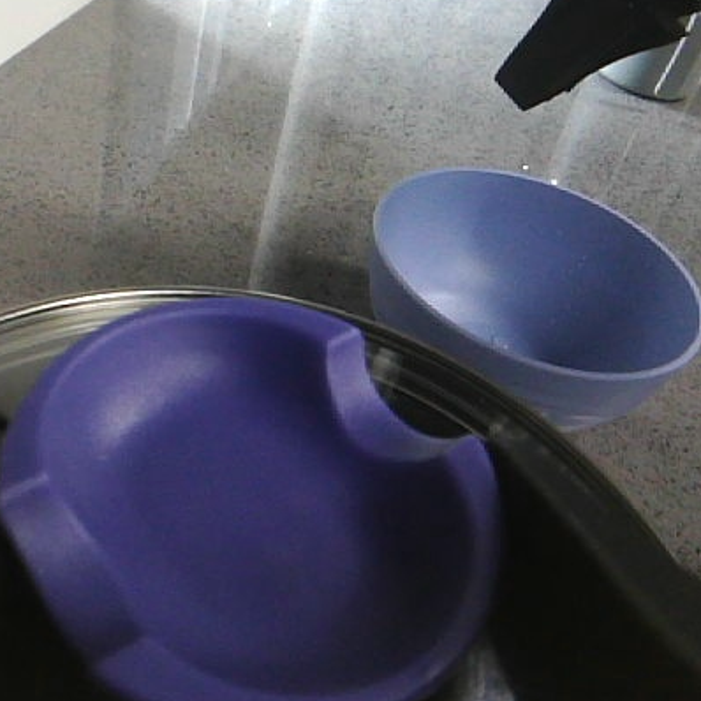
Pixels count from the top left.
**does the blue bowl at (x=504, y=270) fall within 8 inches of gripper tips
Return JSON.**
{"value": false}

